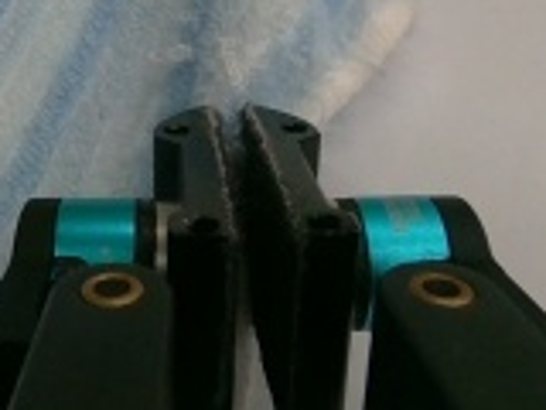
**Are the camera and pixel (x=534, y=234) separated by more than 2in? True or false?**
True.

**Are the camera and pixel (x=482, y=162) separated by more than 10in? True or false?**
False.

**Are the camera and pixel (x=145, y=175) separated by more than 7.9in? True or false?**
False.

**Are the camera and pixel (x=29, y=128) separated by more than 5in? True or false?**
False.

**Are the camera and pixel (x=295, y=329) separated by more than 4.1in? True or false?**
False.

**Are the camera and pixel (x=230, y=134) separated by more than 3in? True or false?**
True.

